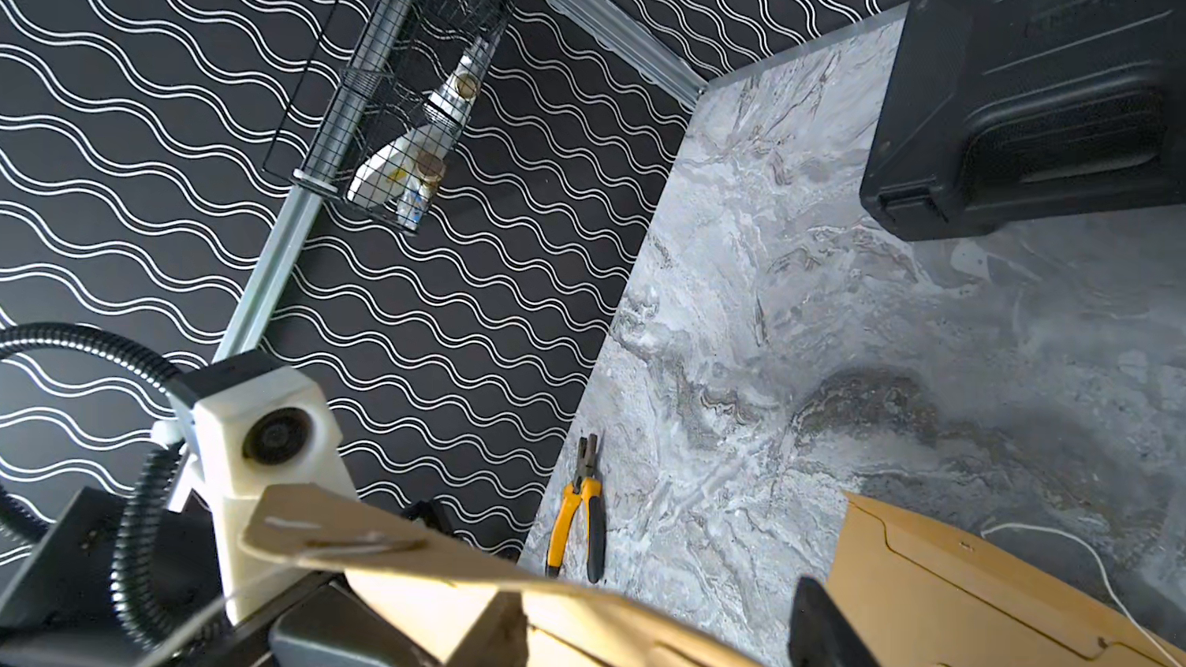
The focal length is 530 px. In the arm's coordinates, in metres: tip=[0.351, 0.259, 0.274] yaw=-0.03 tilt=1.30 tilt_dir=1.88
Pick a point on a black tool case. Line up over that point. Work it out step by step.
Black tool case: at (1185, 42)
Where the gripper would land: (663, 612)
Error right in the picture ~ 0.144 m
Error up in the picture ~ 0.222 m
Picture right, in the arm's axes = (cos(yaw), sin(yaw)) = (cos(-0.03), sin(-0.03)) = (1.000, -0.030)
Picture up, in the arm's axes = (-sin(yaw), cos(yaw)) = (0.030, 1.000)
Move = error right * picture right + error up * picture up = 0.144 * (1.000, -0.030) + 0.222 * (0.030, 1.000) = (0.151, 0.218) m
New position = tip + move = (0.351, 0.259) + (0.151, 0.218) = (0.502, 0.477) m
Length of the move = sqrt(0.151**2 + 0.218**2) = 0.265 m
Already lined up (within 0.02 m)? 0.265 >= 0.02, so no
